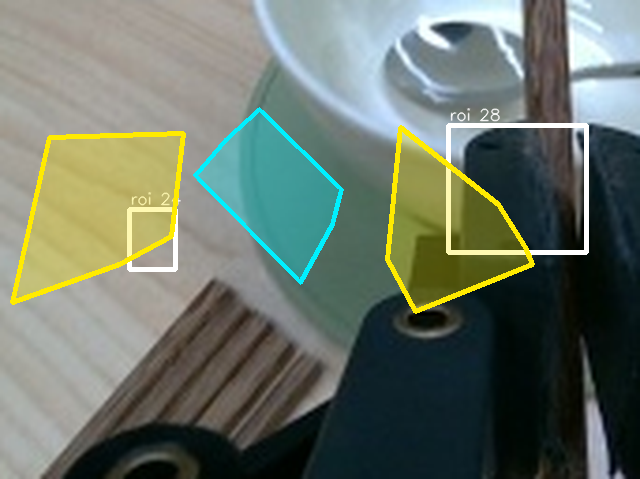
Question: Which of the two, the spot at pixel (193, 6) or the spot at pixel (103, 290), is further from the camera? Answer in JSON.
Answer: {"value": "spot at pixel (193, 6)"}

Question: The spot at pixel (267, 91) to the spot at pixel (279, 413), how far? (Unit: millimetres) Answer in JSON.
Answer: {"value_mm": 100}

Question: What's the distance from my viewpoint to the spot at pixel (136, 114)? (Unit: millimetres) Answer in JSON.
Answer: {"value_mm": 259}

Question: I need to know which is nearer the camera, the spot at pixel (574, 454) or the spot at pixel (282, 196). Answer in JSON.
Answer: {"value": "spot at pixel (574, 454)"}

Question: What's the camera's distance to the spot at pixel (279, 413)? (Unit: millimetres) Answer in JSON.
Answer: {"value_mm": 201}

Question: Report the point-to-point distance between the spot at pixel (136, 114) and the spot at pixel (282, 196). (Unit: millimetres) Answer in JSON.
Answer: {"value_mm": 58}

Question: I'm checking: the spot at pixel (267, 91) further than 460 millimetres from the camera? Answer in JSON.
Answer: {"value": false}

